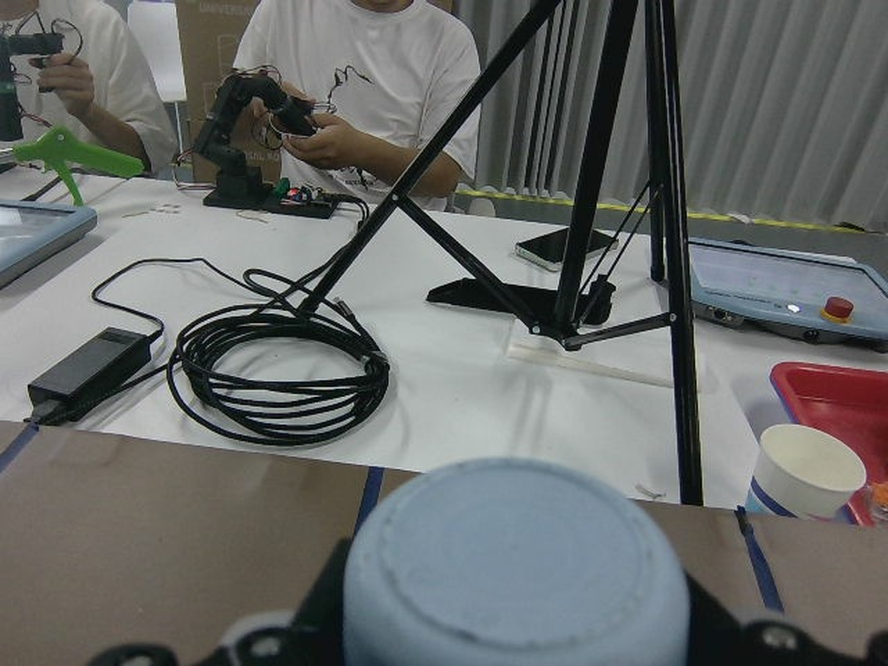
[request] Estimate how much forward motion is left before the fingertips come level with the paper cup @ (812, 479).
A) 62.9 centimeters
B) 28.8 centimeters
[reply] B)
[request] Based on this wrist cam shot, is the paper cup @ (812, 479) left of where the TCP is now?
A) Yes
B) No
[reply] B)
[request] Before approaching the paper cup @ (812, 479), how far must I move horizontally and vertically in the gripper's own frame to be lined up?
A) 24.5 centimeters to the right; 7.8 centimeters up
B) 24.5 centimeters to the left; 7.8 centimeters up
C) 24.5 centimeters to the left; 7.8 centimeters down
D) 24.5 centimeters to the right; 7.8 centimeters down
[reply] D)
